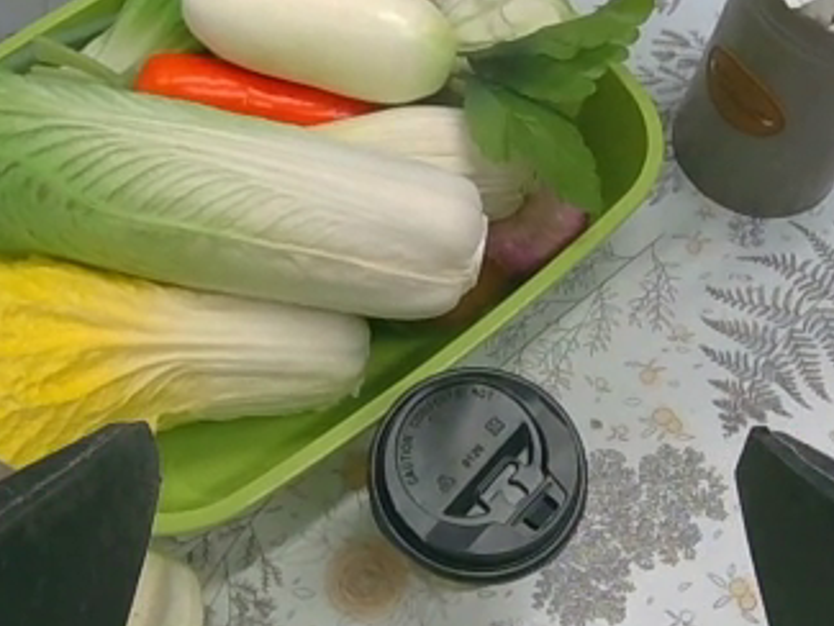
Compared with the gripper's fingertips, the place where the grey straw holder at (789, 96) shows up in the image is higher.
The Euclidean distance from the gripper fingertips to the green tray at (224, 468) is 14.6 in.
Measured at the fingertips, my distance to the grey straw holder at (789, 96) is 16.3 in.
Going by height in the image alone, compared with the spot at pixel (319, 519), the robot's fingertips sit higher.
